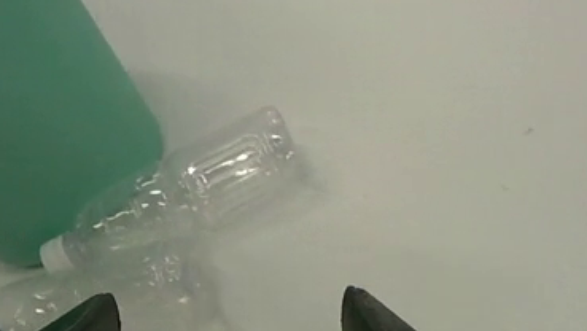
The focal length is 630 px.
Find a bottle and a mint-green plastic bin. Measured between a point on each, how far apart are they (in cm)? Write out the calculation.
Bottle: at (210, 183), depth ≈ 46.3 cm
Mint-green plastic bin: at (27, 116), depth ≈ 41.2 cm
Difference across the image ≈ 12.4 cm
Depth difference = 46.3 - 41.2 = 5.1 cm
Distance = √(difference across the image² + depth difference²) = √(12.4² + 5.1²) = 13.4 cm
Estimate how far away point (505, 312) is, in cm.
38.8
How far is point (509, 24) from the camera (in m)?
0.506
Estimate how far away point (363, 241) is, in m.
0.444
